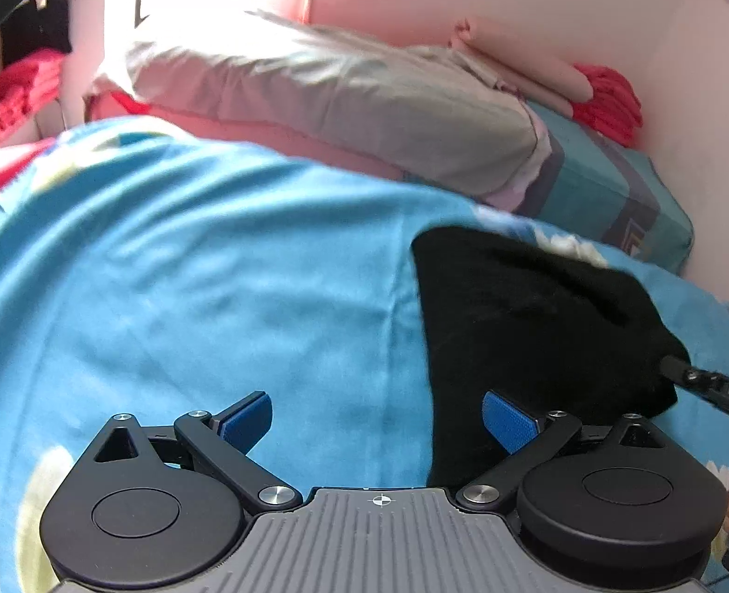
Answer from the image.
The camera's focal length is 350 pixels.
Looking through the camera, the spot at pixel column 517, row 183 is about 73.0 cm away.
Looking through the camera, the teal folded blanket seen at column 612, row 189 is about 71.7 cm away.
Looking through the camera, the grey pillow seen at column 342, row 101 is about 62.5 cm away.
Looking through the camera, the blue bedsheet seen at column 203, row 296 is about 21.1 cm away.
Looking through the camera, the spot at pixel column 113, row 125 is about 29.6 cm away.
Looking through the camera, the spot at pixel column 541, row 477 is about 5.9 cm away.
